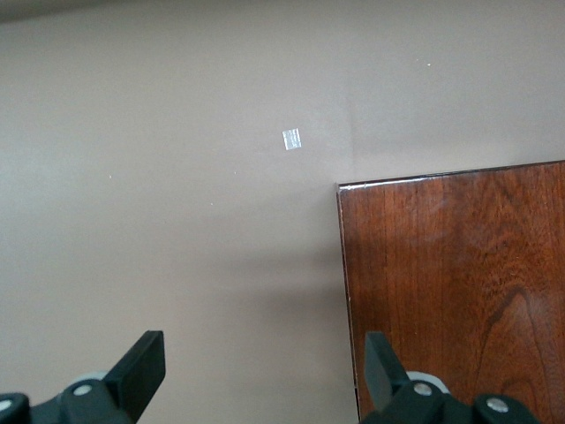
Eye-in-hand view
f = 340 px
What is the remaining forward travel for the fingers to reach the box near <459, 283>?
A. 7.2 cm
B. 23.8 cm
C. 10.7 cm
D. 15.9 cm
D. 15.9 cm

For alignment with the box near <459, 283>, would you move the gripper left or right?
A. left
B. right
B. right

